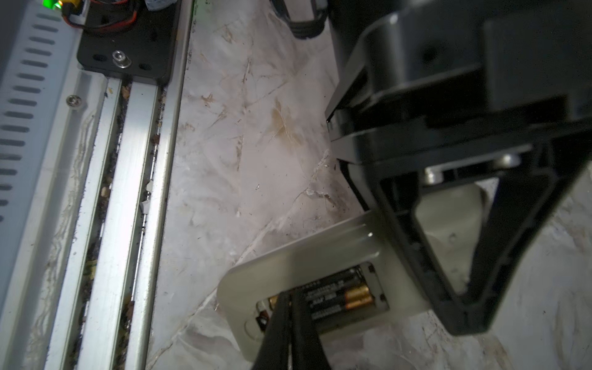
**Question:** Would you say the point at (83, 118) or the remote control at (304, 266) is farther from the camera?
**Answer:** That would be the point at (83, 118).

**Question:** At what distance from the camera does the metal rail at (128, 192) appear in centimeters?
**Answer:** Looks like 17.9cm.

**Question:** distance from camera to the point at (131, 48) in centimeters?
**Answer:** About 19.6cm.

**Question:** Find the distance between the point at (459, 137) and the camera. In centimeters, please.
**Answer:** Close to 5.7cm.

**Question:** Need depth of the point at (105, 36) from the camera. In centimeters, please.
**Answer:** It's roughly 19.1cm from the lens.

**Question:** Is the point at (449, 290) nearer to the point the photo was taken from than the point at (231, 120)?
**Answer:** Yes.

**Question:** depth of the point at (370, 248)
In centimeters, please.
**Answer:** Roughly 8.9cm.

